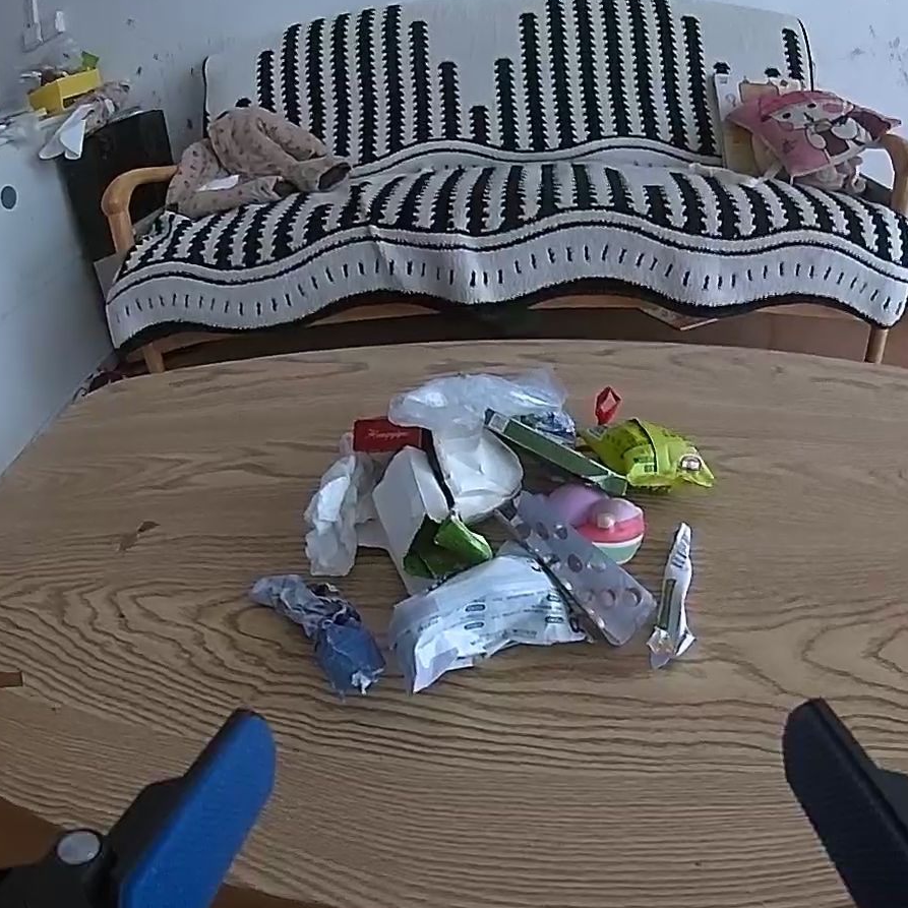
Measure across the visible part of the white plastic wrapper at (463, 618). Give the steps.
Physical size ≈ 9.8 cm
Endpoints: (390, 641), (557, 589)
Size in pixels = √((557 - 390)² + (641 - 589)²) = 175 px
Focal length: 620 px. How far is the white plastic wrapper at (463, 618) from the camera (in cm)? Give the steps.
Distance from the camera = focal length · physical size / size in pixels = 620 · 9.8 / 175 = 34.7 cm
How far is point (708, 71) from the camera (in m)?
1.201
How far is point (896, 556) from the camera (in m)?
0.403
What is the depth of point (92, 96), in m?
1.045
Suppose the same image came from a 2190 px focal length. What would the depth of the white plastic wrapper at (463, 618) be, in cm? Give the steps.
Distance from the camera = focal length · physical size / size in pixels = 2190 · 9.8 / 175 = 122.6 cm
